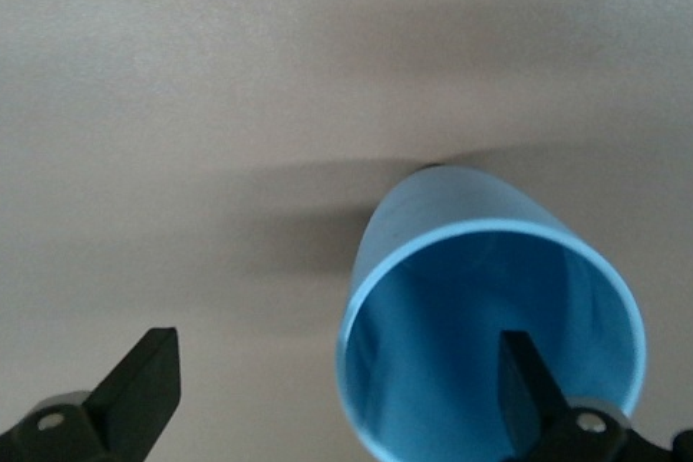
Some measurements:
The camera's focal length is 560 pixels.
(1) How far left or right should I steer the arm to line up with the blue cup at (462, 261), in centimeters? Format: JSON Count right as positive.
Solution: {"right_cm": 4.8}
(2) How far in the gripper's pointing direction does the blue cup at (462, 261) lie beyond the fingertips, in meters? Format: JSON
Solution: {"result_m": 0.071}
